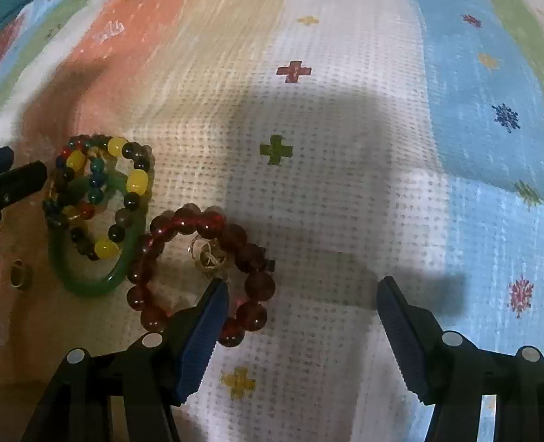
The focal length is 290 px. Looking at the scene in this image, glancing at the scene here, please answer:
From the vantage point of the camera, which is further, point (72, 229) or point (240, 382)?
point (72, 229)

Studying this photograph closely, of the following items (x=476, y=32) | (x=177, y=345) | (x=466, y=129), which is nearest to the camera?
(x=177, y=345)

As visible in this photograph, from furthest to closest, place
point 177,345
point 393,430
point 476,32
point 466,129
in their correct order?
point 476,32 → point 466,129 → point 393,430 → point 177,345

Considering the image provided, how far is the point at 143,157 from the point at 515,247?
208mm

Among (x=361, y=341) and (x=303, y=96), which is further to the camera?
(x=303, y=96)

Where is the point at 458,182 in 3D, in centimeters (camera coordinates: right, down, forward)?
(9.2, -1.9, 11.8)

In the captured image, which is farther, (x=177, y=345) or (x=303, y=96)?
(x=303, y=96)

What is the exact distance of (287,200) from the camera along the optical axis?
0.427 feet

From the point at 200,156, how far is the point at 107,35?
186 mm

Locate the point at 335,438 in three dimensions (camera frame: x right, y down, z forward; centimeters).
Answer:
(2.5, 9.9, 9.9)

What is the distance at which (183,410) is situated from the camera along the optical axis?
0.110 meters

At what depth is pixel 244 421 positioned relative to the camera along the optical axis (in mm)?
106

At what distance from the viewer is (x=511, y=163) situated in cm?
12.1

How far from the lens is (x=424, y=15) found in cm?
16.3

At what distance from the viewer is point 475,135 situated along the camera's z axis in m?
0.128

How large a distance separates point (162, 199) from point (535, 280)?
0.207 meters

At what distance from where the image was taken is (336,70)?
14.9 centimetres

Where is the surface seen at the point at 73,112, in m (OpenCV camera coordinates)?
(-0.152, -0.079, 0.164)

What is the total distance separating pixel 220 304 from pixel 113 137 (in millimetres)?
125

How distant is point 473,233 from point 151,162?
0.562 feet

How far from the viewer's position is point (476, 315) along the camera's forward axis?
0.343ft

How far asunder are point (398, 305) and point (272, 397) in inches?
2.71

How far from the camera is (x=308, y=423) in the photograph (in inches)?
4.05
